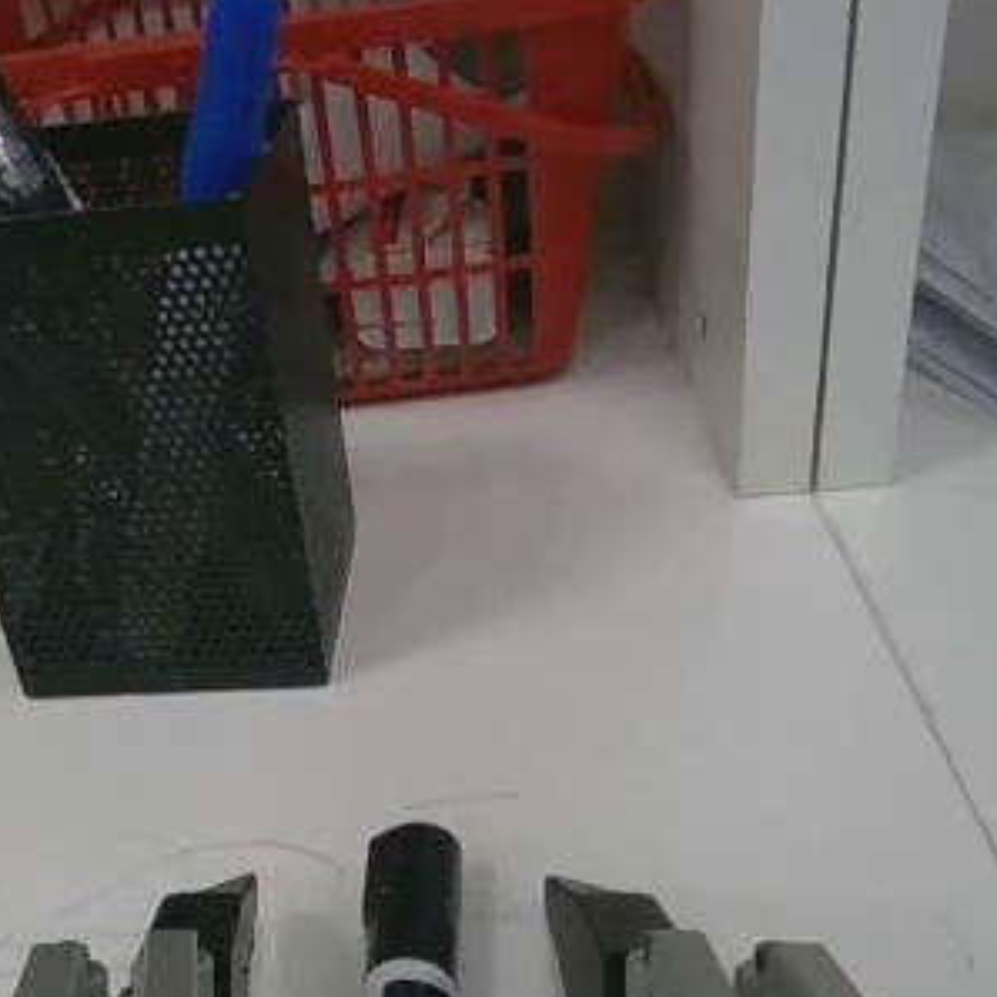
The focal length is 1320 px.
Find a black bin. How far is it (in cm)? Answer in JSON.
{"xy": [125, 359], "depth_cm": 23.8}
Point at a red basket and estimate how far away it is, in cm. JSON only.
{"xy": [466, 85], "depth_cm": 33.4}
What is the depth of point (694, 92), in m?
0.334
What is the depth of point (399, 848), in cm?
22.0
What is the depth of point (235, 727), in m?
0.273
